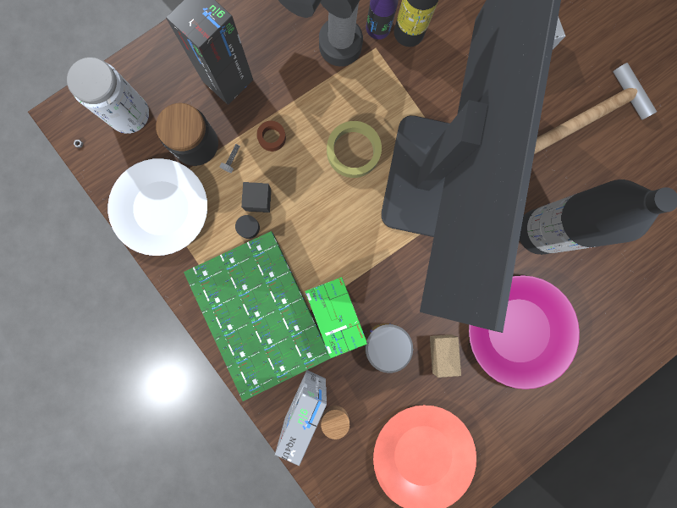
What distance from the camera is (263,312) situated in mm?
784

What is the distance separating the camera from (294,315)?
785mm

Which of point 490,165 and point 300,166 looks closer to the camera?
point 490,165

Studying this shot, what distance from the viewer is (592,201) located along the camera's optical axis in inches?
24.17

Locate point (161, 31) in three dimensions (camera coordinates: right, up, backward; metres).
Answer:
(-0.338, 0.424, -0.847)

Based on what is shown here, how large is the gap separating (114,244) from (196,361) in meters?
0.479

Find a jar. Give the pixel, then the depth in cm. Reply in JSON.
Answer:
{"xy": [187, 134], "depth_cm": 73.6}

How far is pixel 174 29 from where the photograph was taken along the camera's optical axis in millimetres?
659

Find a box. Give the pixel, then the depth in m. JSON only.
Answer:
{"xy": [212, 46], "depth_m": 0.664}

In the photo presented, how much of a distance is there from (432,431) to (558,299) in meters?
0.335

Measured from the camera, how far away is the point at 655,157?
34.09 inches

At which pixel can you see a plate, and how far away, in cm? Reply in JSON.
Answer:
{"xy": [529, 336], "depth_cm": 82.6}

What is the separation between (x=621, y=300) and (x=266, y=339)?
670 mm

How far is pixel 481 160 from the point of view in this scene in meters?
0.549

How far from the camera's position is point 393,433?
797 mm

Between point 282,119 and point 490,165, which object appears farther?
point 282,119

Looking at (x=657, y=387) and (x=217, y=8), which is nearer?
(x=217, y=8)

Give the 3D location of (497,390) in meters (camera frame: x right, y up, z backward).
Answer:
(0.293, -0.252, -0.821)

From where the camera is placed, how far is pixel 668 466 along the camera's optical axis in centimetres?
63.7

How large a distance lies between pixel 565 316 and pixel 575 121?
36.6 cm
